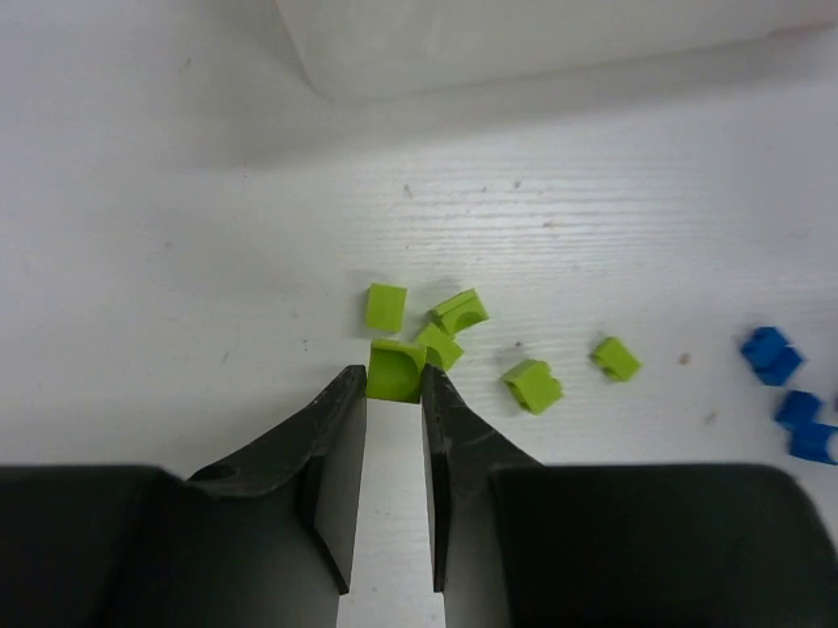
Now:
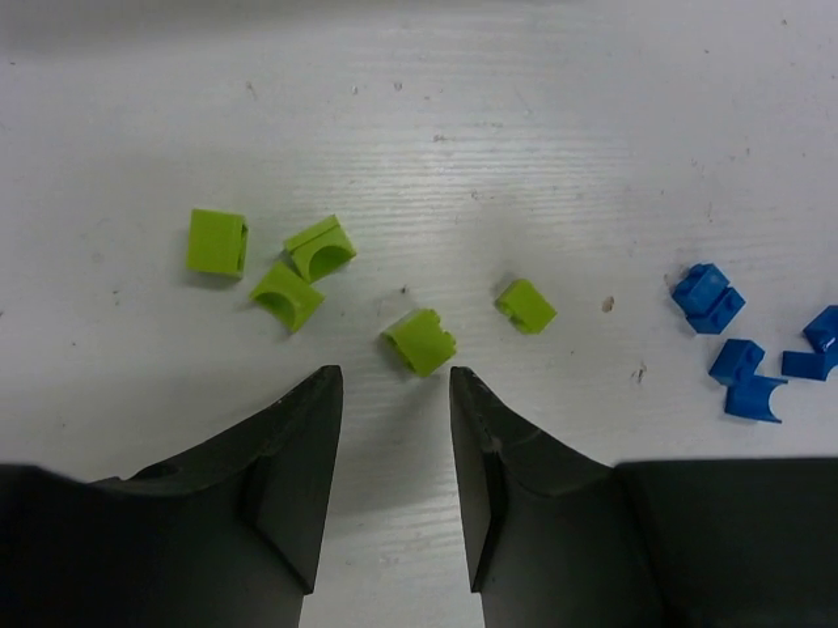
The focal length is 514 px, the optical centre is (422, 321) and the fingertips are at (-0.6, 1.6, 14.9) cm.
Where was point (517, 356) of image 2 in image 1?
[608, 399]
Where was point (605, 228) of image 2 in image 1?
[683, 296]
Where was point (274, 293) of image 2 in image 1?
[427, 347]
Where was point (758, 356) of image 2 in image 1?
[814, 406]
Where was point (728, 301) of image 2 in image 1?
[787, 359]
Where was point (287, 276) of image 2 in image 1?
[437, 334]
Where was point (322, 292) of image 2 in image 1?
[461, 346]
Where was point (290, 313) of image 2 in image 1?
[438, 362]
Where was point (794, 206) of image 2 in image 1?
out of view
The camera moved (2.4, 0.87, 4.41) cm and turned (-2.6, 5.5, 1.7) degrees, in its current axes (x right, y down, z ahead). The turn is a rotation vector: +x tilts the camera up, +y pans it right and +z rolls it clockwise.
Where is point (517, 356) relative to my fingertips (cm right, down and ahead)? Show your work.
In image 1: (608, 399)
Lens distortion: small
Without the rotation = (608, 399) rotated by (2.6, -5.5, -1.7) degrees = (555, 369)
Shift in x = 555 - 517 = 38 px
Pixels from centre = 555 - 422 = 133 px
Depth = (focal length * move right - pixels from centre * move ahead) / shift = (514 * 2.4 - 133 * 4.41) / 38 = (1233.6 - 586.53) / 38 = 647.07 / 38 = 17.0 cm
Right of the camera = (x - centre x) * depth / focal length = (517 - 422) * 17.0 / 514 = 3.1 cm
Down from the camera = (y - centre y) * depth / focal length = (356 - 321) * 17.0 / 514 = 1.2 cm
From the fingertips = (right, down, depth) - fingertips = (3.1, 1.2, 17.0) - (-0.6, 1.6, 14.9) = (3.7, -0.4, 2.1) cm
If I closed now, would that point be between the fingertips? no
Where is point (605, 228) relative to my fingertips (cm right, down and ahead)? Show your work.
In image 1: (683, 296)
Lens distortion: small
Without the rotation = (683, 296) rotated by (2.6, -5.5, -1.7) degrees = (623, 267)
Shift in y = 267 - 228 = 39 px
Pixels from centre = 267 - 321 = -54 px
Depth = (focal length * move down - pixels from centre * move ahead) / shift = (514 * 0.87 - (-54) * 4.41) / 39 = (447.18 - (-238.14)) / 39 = 685.32 / 39 = 17.6 cm
Right of the camera = (x - centre x) * depth / focal length = (605 - 422) * 17.6 / 514 = 6.3 cm
Down from the camera = (y - centre y) * depth / focal length = (228 - 321) * 17.6 / 514 = -3.2 cm
From the fingertips = (right, down, depth) - fingertips = (6.3, -3.2, 17.6) - (-0.6, 1.6, 14.9) = (6.9, -4.8, 2.7) cm
If I closed now, would that point be between the fingertips? no
